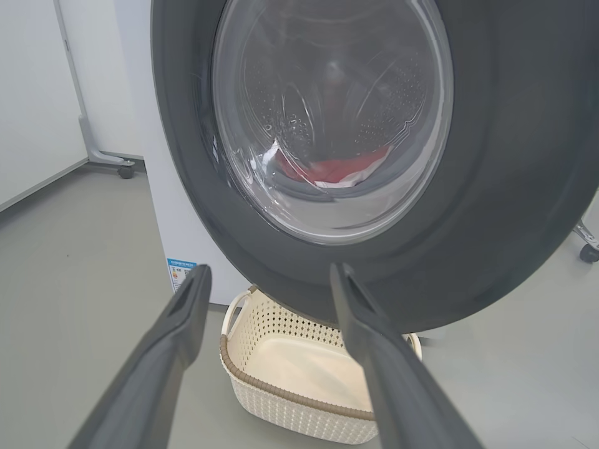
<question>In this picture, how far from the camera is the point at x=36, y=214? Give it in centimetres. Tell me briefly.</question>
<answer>The depth of the point at x=36, y=214 is 93.2cm.</answer>
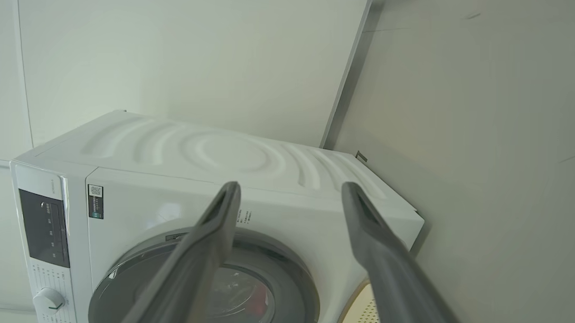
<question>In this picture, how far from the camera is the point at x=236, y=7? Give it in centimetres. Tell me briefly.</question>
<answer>The depth of the point at x=236, y=7 is 89.6cm.</answer>
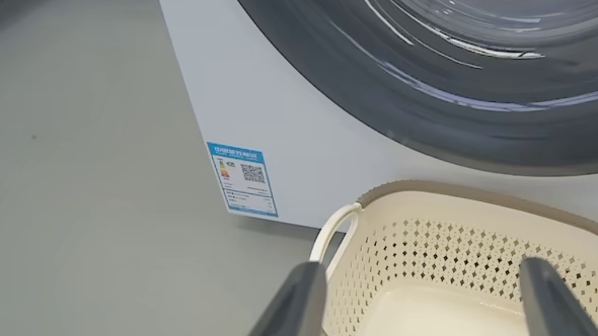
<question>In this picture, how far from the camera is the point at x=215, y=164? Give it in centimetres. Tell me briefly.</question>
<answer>The depth of the point at x=215, y=164 is 62.7cm.</answer>
